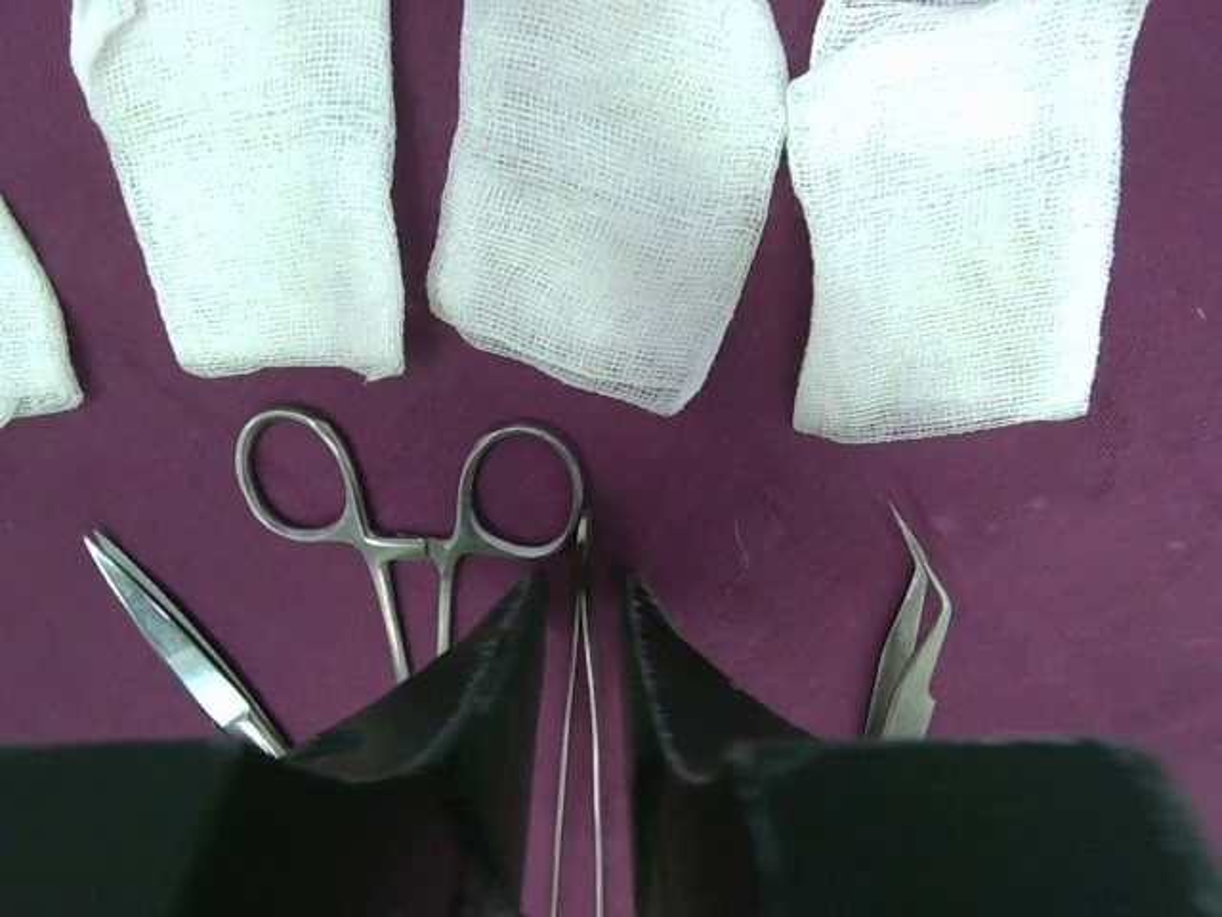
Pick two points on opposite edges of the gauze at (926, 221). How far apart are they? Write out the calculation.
Real size ≈ 4.7 cm
Endpoints: (808, 221), (1114, 221)
Apparent size = 1114 − 808 = 306 px
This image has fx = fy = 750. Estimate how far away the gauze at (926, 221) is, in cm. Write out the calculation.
Depth = focal length × real size ÷ apparent size = 750 × 4.7 ÷ 306 = 11.5 cm
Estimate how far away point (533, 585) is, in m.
0.139
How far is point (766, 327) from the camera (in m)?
0.127
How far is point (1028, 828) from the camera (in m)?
0.032
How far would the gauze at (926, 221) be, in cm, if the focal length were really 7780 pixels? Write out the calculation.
Depth = focal length × real size ÷ apparent size = 7780 × 4.7 ÷ 306 = 119.5 cm
